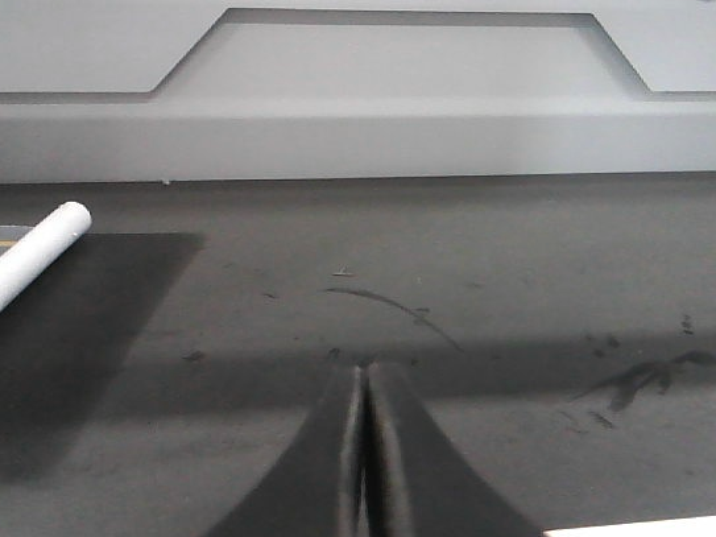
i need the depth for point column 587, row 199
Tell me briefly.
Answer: 89.9 cm, roughly.
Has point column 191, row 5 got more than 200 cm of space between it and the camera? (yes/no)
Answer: No.
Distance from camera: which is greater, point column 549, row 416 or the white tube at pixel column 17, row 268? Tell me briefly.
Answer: The white tube at pixel column 17, row 268, I'd say.
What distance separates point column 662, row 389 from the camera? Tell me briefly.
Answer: Estimated at 45.3 cm.
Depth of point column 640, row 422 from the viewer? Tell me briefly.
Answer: Looks like 41.8 cm.
